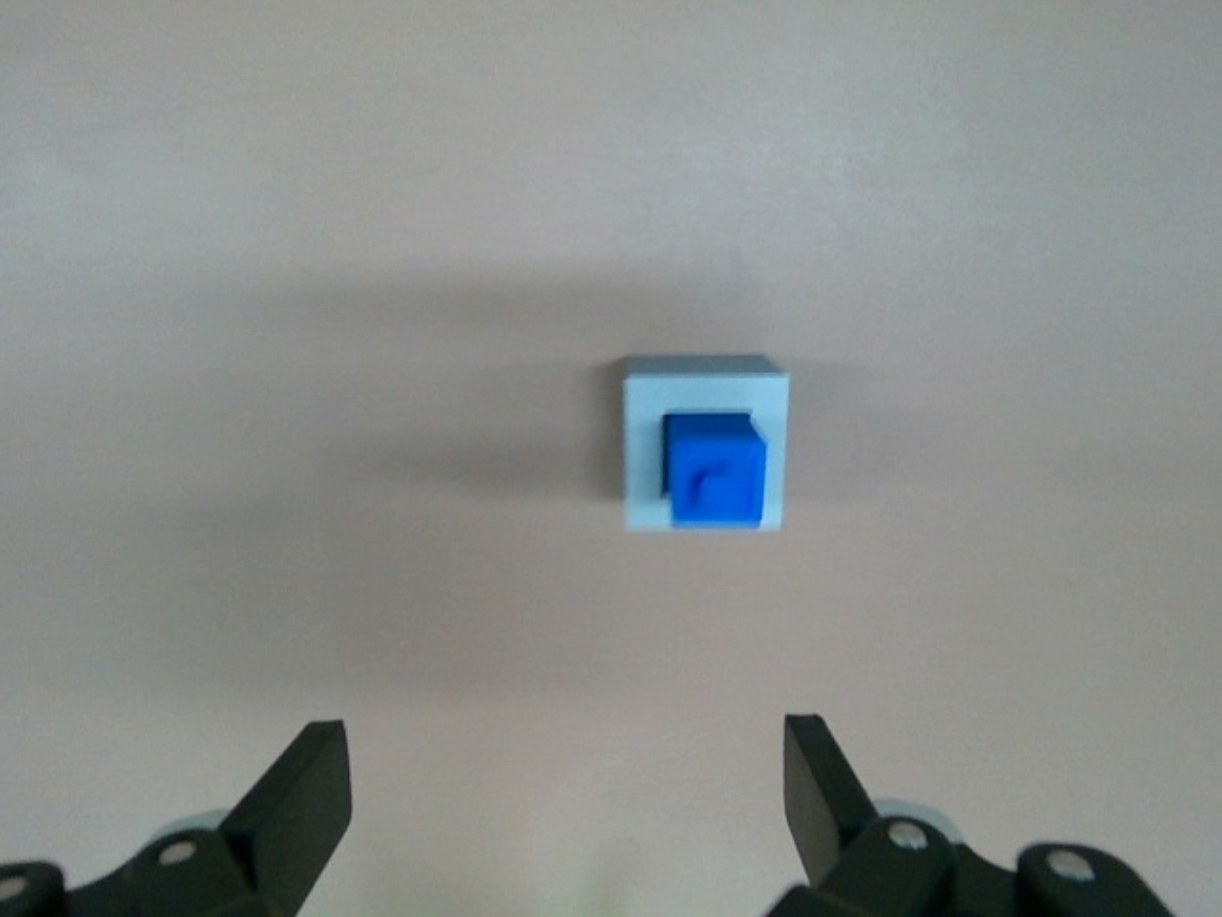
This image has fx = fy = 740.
(1) If I'm looking through this camera, how far away is the bright blue plastic block at (715, 459)?
Solution: Its depth is about 388 mm.
(2) Before the grasp: does the bright blue plastic block at (715, 459) fit within a 27 mm grip aperture? (yes/no)
Solution: no
